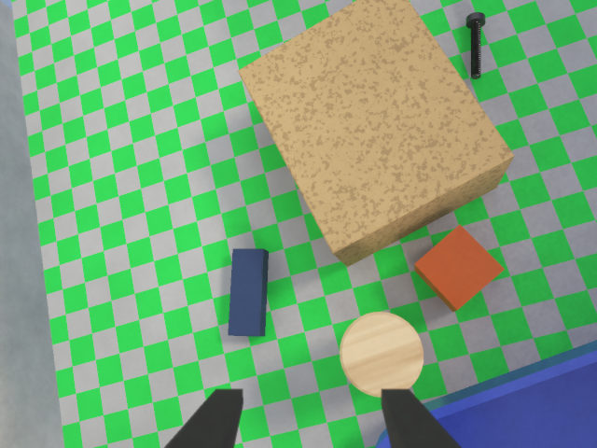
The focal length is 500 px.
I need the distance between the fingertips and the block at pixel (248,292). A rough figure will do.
18 centimetres.
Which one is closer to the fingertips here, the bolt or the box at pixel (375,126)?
The box.
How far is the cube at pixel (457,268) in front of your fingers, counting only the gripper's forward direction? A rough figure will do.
14 centimetres.
